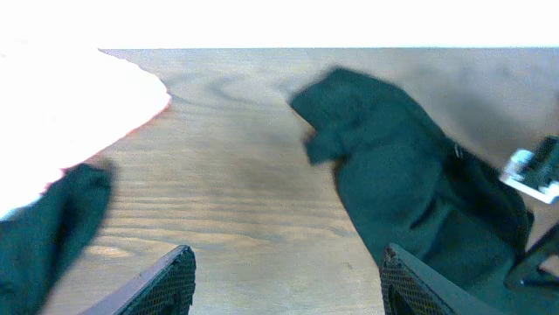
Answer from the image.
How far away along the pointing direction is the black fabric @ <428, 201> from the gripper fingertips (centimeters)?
Still 24 cm.
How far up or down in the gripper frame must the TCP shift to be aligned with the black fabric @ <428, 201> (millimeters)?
The gripper should go 142 mm down.
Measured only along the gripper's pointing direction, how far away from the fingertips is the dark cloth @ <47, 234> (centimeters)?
I'd say 14 cm.
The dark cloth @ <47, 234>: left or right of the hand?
Left!
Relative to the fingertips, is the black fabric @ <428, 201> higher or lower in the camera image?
The black fabric @ <428, 201> is higher in the camera image.
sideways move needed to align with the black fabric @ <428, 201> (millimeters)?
193 mm to the right, roughly.
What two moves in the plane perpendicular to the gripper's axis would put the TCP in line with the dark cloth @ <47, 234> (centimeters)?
The gripper should go 23 cm to the left and 12 cm down.
